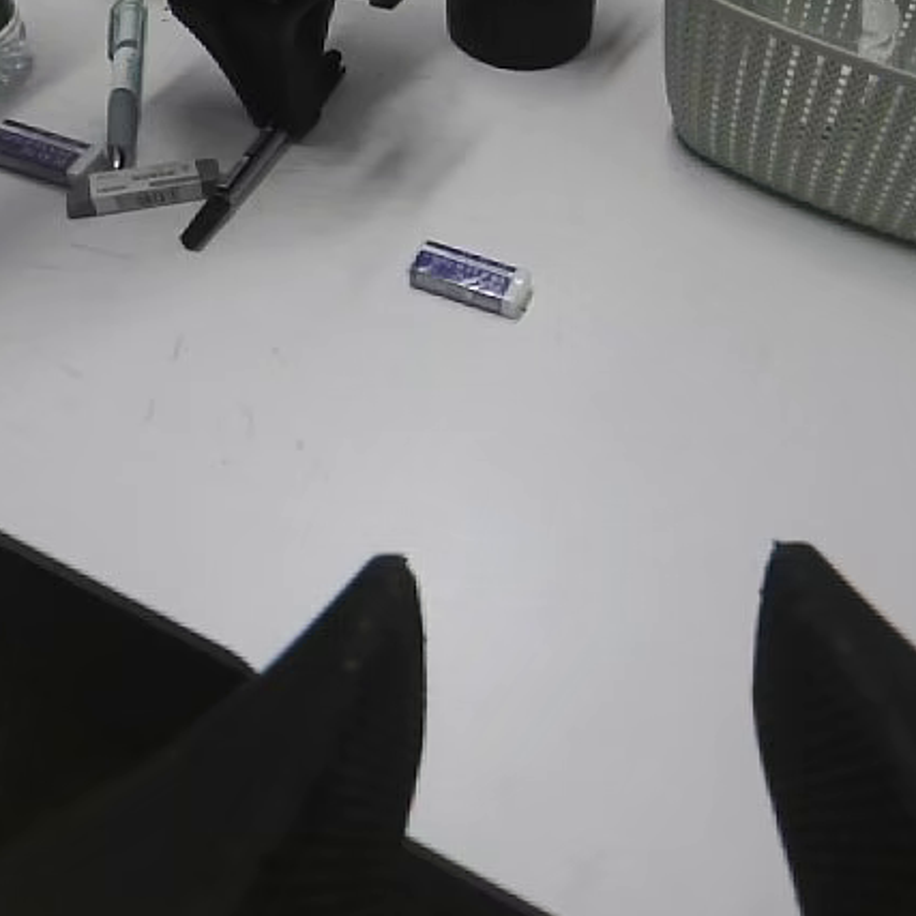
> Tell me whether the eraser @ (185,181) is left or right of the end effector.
left
